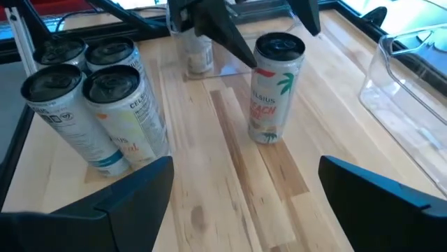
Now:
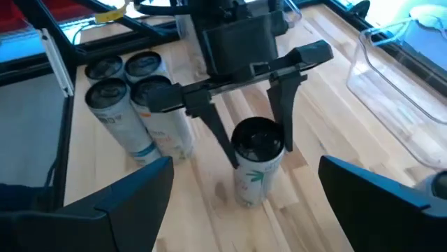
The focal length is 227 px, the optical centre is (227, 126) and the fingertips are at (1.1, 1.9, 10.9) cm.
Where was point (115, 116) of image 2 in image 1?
[61, 114]
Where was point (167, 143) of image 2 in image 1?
[133, 154]
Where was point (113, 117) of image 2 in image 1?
[58, 116]
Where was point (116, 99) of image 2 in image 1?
[64, 92]
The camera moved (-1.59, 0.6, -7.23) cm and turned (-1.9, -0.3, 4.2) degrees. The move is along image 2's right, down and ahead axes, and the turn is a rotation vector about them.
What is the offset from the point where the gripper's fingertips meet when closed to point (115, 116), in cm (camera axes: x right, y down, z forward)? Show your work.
In image 1: (61, 114)
Lens distortion: small
Corrected for the turn = (61, 114) rotated by (1.9, 0.3, -4.2) degrees = (62, 119)
Shift in x = 62 − 115 = -53 px
Pixels from centre = 62 − 227 = -165 px
Depth = (focal length × move right − pixels from centre × move ahead) / shift = (227 × (-1.59) − (-165) × (-7.23)) / (-53) = (-360.93 − 1192.95) / (-53) = -1553.88 / (-53) = 29.3 cm
Right of the camera ≈ -14.6 cm
Down from the camera ≈ -1.3 cm
Offset = (right, down, depth) − fingertips = (-14.6, -1.3, 29.3) − (1.1, 1.9, 10.9) = (-15.7, -3.2, 18.4) cm
Between the fingers? no
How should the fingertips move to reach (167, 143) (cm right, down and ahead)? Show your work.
In image 1: (133, 154)
Lens distortion: small
Corrected for the turn = (133, 154) rotated by (1.9, 0.3, -4.2) degrees = (137, 153)
Shift in x = 137 − 167 = -30 px
Pixels from centre = 137 − 227 = -90 px
Depth = (focal length × move right − pixels from centre × move ahead) / shift = (227 × (-1.59) − (-90) × (-7.23)) / (-30) = (-360.93 − 650.7) / (-30) = -1011.63 / (-30) = 33.7 cm
Right of the camera = (x − centre x) × depth / focal length = (167 − 227) × 33.7 / 227 = -8.9 cm
Down from the camera = (y − centre y) × depth / focal length = (143 − 126) × 33.7 / 227 = 2.5 cm
Offset = (right, down, depth) − fingertips = (-8.9, 2.5, 33.7) − (1.1, 1.9, 10.9) = (-10.0, 0.6, 22.8) cm
Between the fingers? no
